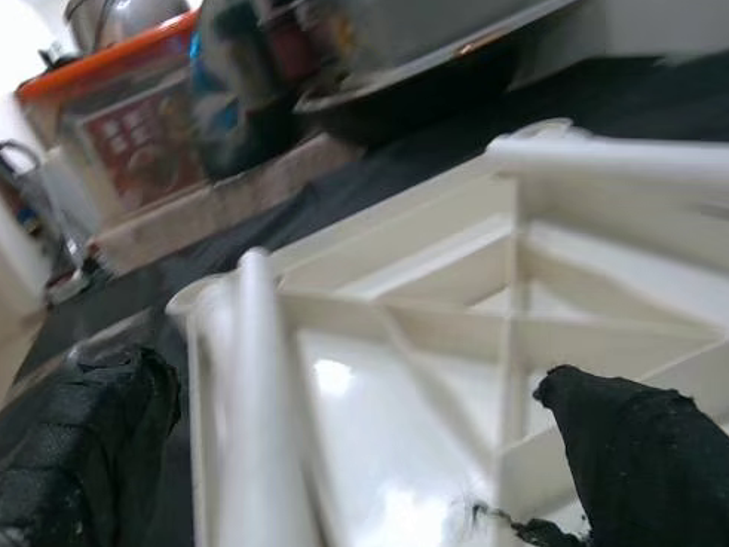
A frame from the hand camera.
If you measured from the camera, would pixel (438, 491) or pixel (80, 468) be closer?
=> pixel (80, 468)
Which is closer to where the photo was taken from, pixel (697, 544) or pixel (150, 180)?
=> pixel (697, 544)
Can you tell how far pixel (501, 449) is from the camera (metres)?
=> 0.231 m
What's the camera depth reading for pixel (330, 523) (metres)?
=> 0.231 m
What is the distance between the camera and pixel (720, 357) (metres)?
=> 0.245 m
